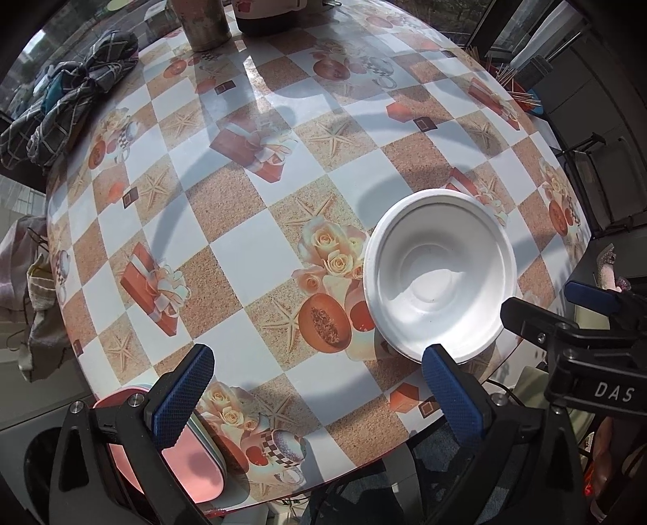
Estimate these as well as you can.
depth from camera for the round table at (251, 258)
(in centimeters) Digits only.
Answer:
21.4
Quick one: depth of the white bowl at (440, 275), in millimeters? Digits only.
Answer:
207
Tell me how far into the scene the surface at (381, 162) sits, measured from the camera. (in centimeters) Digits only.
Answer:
22.4
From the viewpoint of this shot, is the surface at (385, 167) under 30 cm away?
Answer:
yes
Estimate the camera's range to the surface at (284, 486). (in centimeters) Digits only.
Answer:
19.3
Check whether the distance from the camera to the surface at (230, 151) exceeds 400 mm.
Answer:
no
